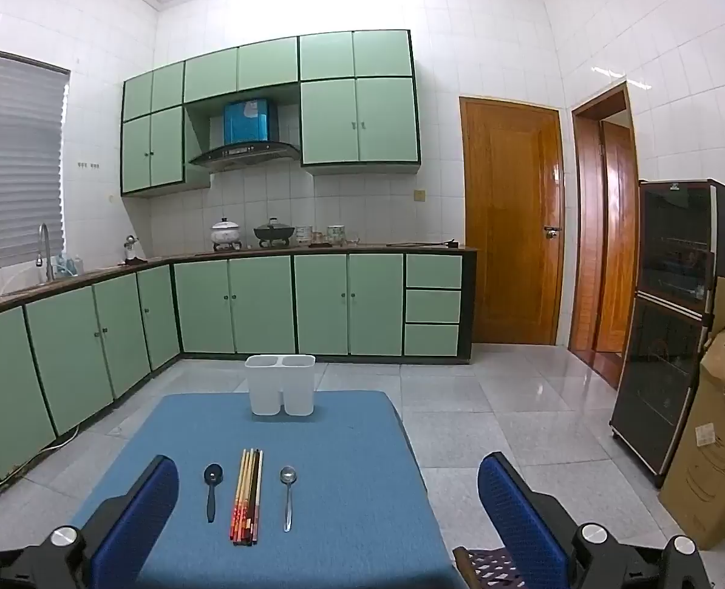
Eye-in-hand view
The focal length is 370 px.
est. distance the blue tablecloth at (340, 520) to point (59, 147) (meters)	2.80
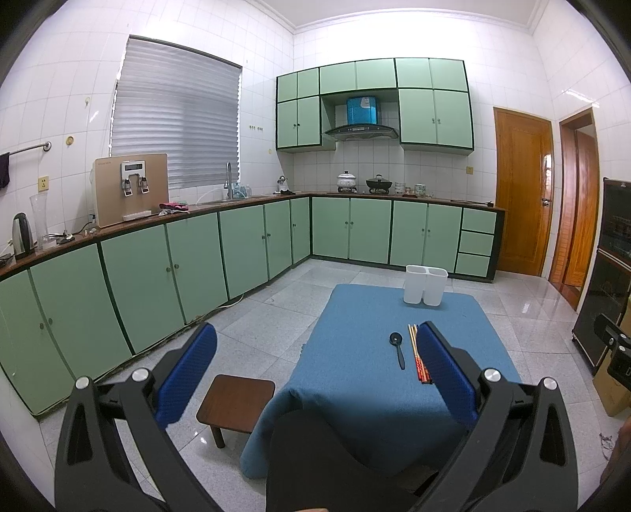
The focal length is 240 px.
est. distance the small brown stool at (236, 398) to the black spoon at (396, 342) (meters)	0.57
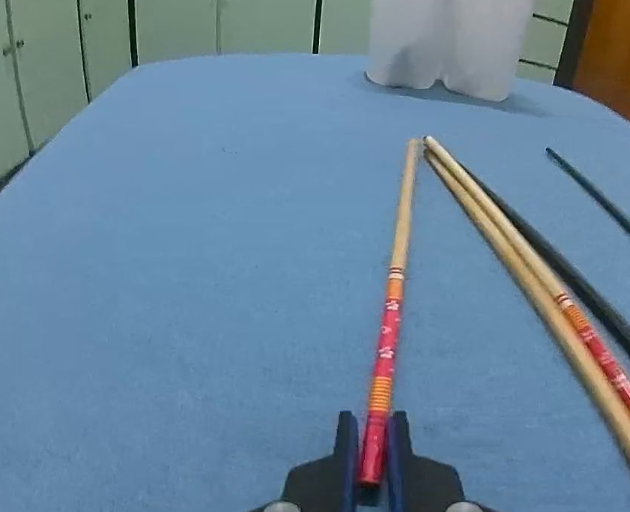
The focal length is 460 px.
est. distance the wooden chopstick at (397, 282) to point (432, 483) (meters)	0.09
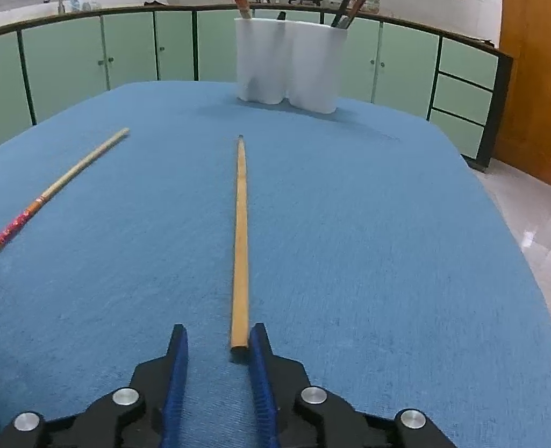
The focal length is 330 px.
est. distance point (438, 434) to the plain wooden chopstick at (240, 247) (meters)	0.14
